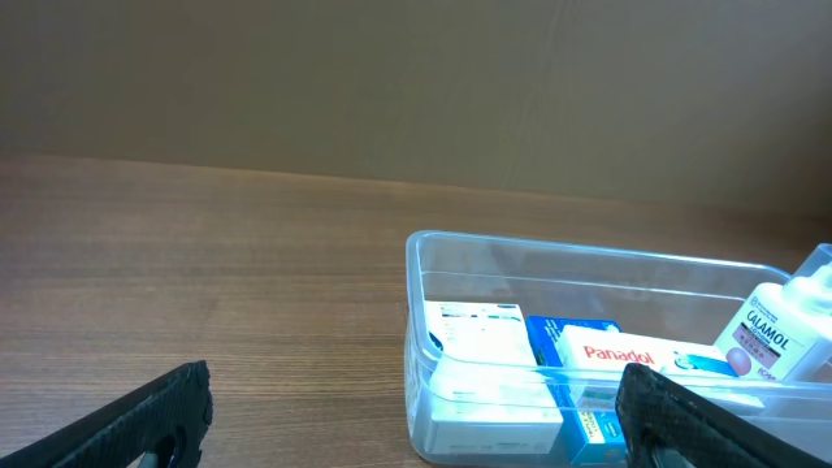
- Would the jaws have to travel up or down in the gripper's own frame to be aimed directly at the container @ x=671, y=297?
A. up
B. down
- B
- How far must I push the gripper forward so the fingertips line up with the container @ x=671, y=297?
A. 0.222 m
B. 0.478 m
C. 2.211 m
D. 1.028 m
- A
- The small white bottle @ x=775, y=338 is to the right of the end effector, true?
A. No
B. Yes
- B
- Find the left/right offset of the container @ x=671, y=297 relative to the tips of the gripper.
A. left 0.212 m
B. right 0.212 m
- B
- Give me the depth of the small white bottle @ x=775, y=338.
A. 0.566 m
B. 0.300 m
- B
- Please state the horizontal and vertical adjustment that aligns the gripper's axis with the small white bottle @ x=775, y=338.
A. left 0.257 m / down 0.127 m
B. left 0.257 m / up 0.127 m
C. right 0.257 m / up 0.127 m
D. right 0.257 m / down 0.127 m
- D
